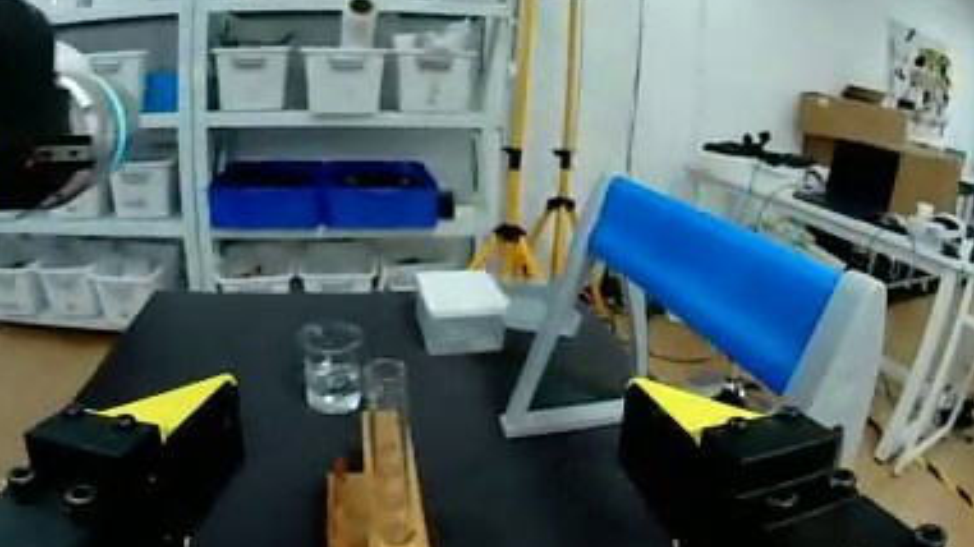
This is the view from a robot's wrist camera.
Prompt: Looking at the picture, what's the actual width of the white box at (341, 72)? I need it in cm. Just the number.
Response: 25.7

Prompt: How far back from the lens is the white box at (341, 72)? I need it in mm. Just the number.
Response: 1789

